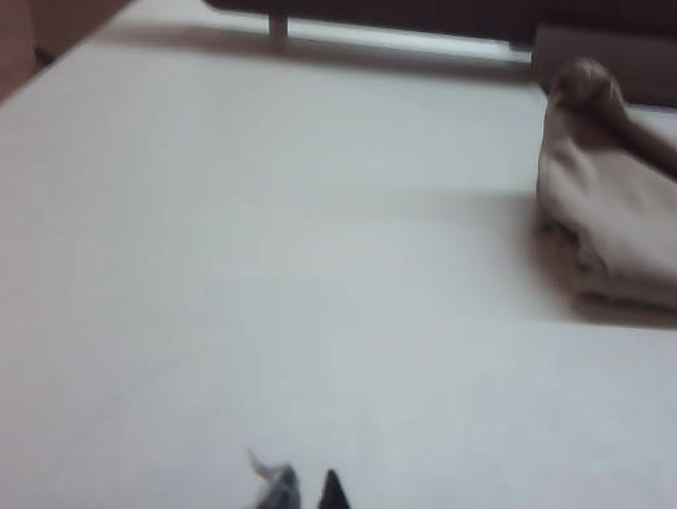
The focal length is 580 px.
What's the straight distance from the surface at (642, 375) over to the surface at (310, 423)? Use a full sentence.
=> The surface at (642, 375) and the surface at (310, 423) sit about 0.18 m from each other.
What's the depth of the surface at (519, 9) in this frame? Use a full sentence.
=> From where the picture was taken, the surface at (519, 9) is about 0.69 m away.
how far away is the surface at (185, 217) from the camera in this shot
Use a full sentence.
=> In this image, the depth of the surface at (185, 217) is roughly 0.39 m.
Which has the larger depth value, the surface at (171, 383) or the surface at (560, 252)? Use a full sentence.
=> Comparing how far the surface at (171, 383) and the surface at (560, 252) are from the camera, the farther is the surface at (560, 252).
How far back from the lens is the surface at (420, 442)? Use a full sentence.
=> The camera is separated from the surface at (420, 442) by 0.26 m.
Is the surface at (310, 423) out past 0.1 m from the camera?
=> yes
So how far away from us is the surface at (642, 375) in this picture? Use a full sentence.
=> The surface at (642, 375) sits 0.30 m from the camera.
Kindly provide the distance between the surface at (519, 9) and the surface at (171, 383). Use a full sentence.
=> The vector from the surface at (519, 9) to the surface at (171, 383) has a length of 0.62 m.
